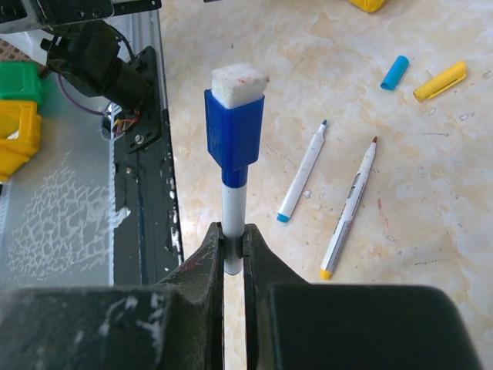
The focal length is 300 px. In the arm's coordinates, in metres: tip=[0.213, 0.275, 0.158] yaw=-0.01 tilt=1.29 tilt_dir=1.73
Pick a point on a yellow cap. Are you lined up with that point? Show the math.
Yellow cap: at (326, 275)
Where the gripper would land, going straight down: (321, 261)
Offset right in the image: about 0.003 m
Offset up in the image: about -0.012 m
Image right, in the arm's axes = (cos(yaw), sin(yaw)) = (cos(-0.01), sin(-0.01)) = (1.000, -0.010)
Image up, in the arm's axes = (-sin(yaw), cos(yaw)) = (0.010, 1.000)
Move = offset right * image right + offset up * image up = 0.003 * (1.000, -0.010) + (-0.012) * (0.010, 1.000) = (0.003, -0.012) m
Target = tip + move = (0.213, 0.275) + (0.003, -0.012) = (0.216, 0.263) m
Distance to move = sqrt(0.003^2 + (-0.012)^2) = 0.012 m
Lined up (within 0.02 m)? 0.012 < 0.02, so yes
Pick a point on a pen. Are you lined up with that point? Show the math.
Pen: at (347, 217)
Where the gripper would land, going straight down: (321, 261)
Offset right in the image: about 0.027 m
Offset up in the image: about 0.035 m
Image right, in the arm's axes = (cos(yaw), sin(yaw)) = (cos(-0.01), sin(-0.01)) = (1.000, -0.010)
Image up, in the arm's axes = (-sin(yaw), cos(yaw)) = (0.010, 1.000)
Move = offset right * image right + offset up * image up = 0.027 * (1.000, -0.010) + 0.035 * (0.010, 1.000) = (0.027, 0.035) m
Target = tip + move = (0.213, 0.275) + (0.027, 0.035) = (0.240, 0.310) m
Distance to move = sqrt(0.027^2 + 0.035^2) = 0.044 m
Lined up (within 0.02 m)? 0.044 >= 0.02, so no
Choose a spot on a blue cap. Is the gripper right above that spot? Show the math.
Blue cap: at (401, 65)
Where the gripper would land, going straight down: (321, 261)
Offset right in the image: about 0.093 m
Offset up in the image: about 0.170 m
Image right, in the arm's axes = (cos(yaw), sin(yaw)) = (cos(-0.01), sin(-0.01)) = (1.000, -0.010)
Image up, in the arm's axes = (-sin(yaw), cos(yaw)) = (0.010, 1.000)
Move = offset right * image right + offset up * image up = 0.093 * (1.000, -0.010) + 0.170 * (0.010, 1.000) = (0.095, 0.169) m
Target = tip + move = (0.213, 0.275) + (0.095, 0.169) = (0.308, 0.444) m
Distance to move = sqrt(0.095^2 + 0.169^2) = 0.194 m
Lined up (within 0.02 m)? 0.194 >= 0.02, so no
